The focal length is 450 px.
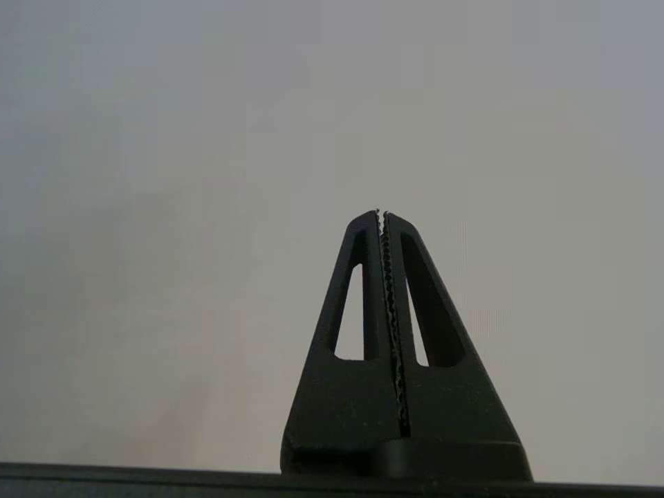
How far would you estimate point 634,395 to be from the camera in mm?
310

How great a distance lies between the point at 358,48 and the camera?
0.254 m

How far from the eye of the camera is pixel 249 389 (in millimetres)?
414

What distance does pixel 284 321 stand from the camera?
365 millimetres

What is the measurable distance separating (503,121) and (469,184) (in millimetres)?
41

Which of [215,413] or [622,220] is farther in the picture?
[215,413]

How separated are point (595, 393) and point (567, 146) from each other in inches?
7.35

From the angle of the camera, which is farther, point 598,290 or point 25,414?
point 25,414

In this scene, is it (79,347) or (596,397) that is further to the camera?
(79,347)

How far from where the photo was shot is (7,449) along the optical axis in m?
0.599

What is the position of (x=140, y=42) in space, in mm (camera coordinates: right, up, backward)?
(-124, 134, -289)

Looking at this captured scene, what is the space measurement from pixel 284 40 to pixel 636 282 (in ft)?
0.856

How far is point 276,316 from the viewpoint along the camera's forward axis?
1.198ft

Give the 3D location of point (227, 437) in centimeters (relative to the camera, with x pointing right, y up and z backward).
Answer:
(-10.8, -19.4, -45.8)

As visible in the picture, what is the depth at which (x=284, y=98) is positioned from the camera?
0.280 metres

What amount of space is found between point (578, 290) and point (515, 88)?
137 millimetres

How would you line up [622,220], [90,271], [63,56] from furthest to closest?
[90,271]
[63,56]
[622,220]

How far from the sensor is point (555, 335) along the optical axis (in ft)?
1.000

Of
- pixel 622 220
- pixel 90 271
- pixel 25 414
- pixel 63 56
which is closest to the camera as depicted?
pixel 622 220

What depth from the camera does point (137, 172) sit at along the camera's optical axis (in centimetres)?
33.7

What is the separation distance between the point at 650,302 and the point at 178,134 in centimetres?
33.0

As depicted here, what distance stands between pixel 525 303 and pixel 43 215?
393 mm

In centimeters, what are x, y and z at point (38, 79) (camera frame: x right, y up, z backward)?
(-21.3, 12.3, -32.3)
